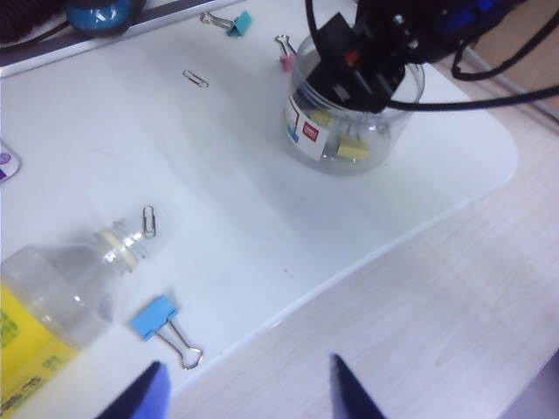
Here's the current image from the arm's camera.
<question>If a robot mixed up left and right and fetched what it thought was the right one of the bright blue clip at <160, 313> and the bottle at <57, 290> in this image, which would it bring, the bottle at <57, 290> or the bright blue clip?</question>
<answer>The bottle</answer>
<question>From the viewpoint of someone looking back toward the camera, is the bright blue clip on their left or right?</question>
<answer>Right</answer>
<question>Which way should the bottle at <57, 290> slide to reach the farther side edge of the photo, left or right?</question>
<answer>Right</answer>
